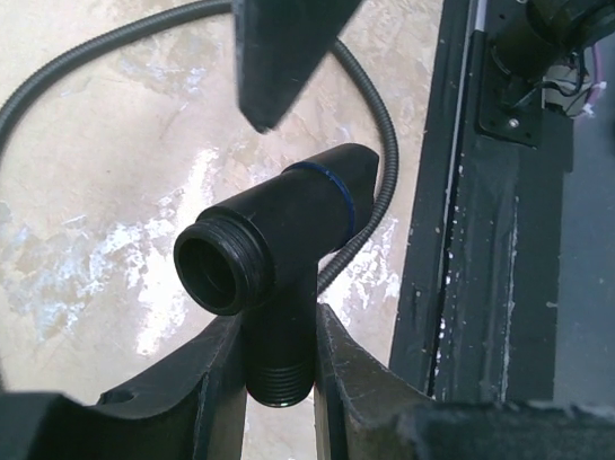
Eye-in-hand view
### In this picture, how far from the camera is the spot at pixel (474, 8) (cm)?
50.1cm or so.

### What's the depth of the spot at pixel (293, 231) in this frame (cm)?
Estimated at 9.4cm.

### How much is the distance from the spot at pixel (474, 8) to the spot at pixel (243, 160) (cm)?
It's about 33.1cm.

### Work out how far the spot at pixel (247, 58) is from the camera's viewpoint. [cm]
The camera is 11.7cm from the spot at pixel (247, 58).

